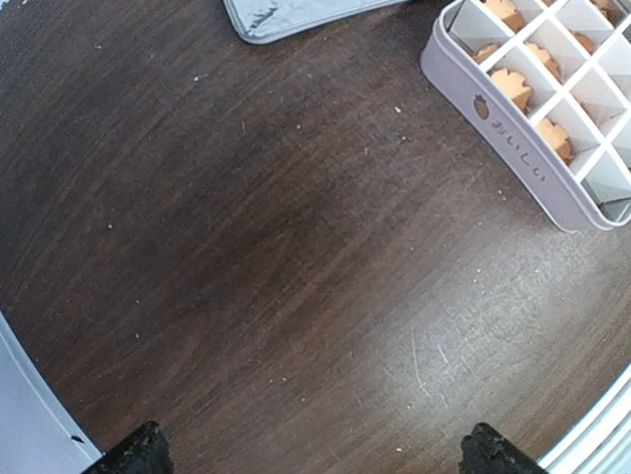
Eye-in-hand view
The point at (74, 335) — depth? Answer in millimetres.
Approx. 263 mm

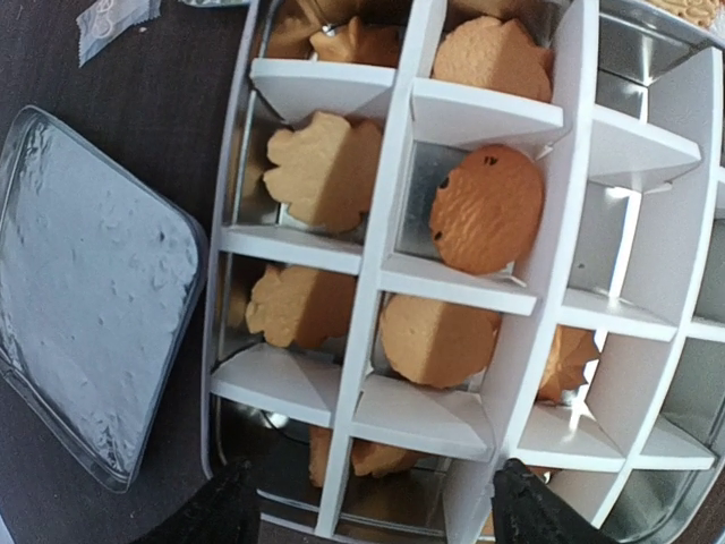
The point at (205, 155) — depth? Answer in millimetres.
Approx. 149 mm

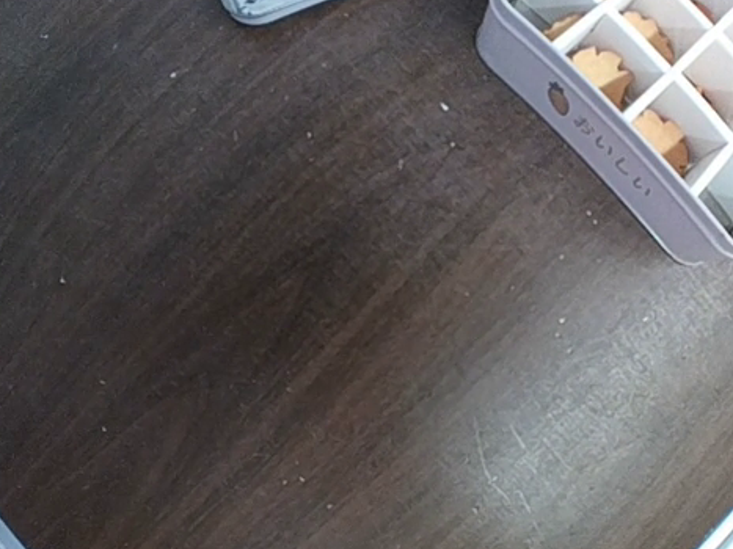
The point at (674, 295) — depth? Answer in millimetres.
Approx. 254 mm

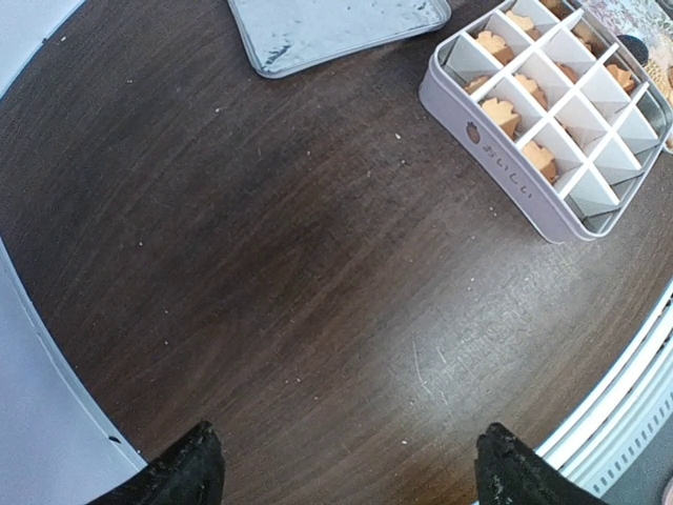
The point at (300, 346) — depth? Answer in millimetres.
Approx. 264 mm

